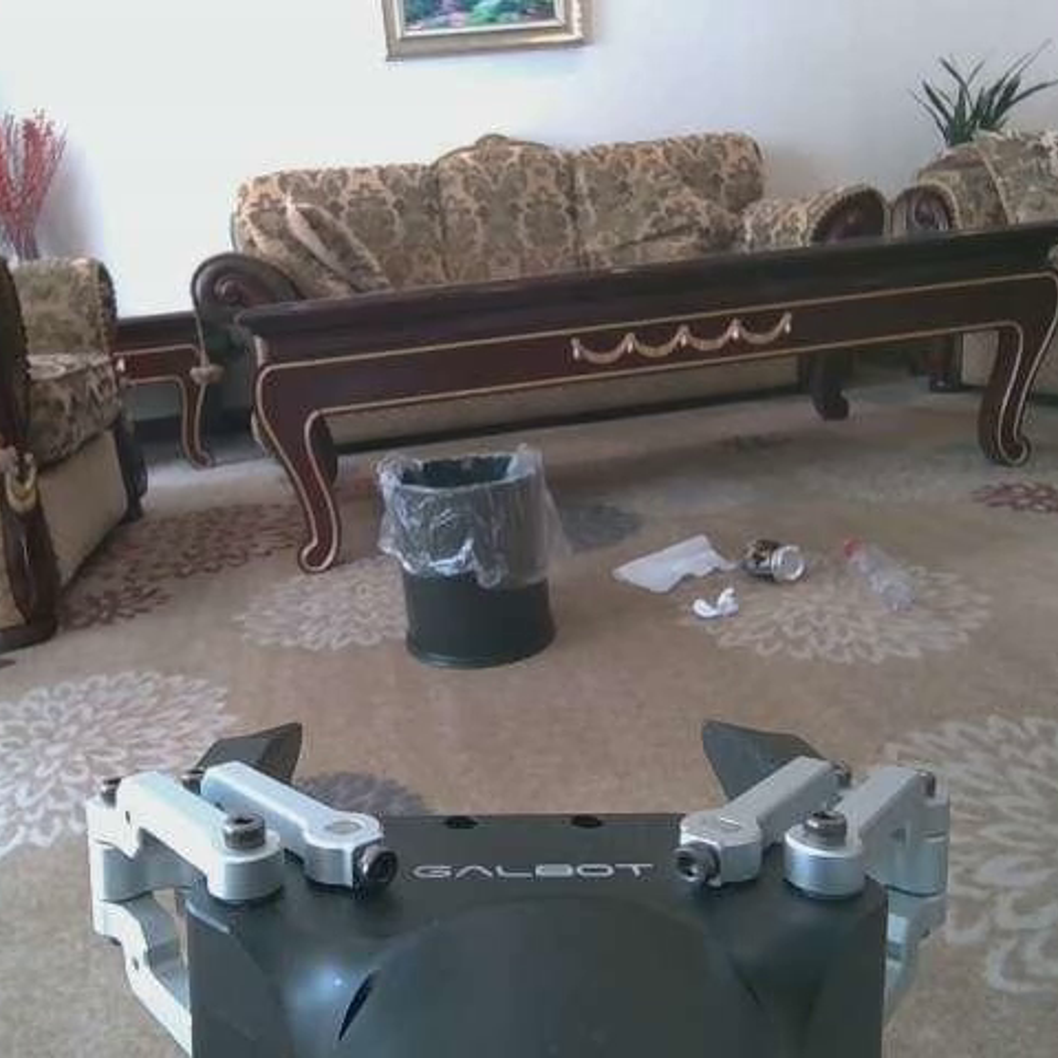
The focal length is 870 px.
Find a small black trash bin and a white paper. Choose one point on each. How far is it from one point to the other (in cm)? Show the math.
Small black trash bin: at (468, 523), depth ≈ 117.5 cm
White paper: at (660, 571), depth ≈ 149.4 cm
Gap across the image ≈ 34.1 cm
Depth gap = 149.4 - 117.5 = 31.9 cm
Distance = √(gap across the image² + depth gap²) = √(34.1² + 31.9²) = 46.7 cm
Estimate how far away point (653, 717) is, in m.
1.052
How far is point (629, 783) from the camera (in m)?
0.925
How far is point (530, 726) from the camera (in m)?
1.061
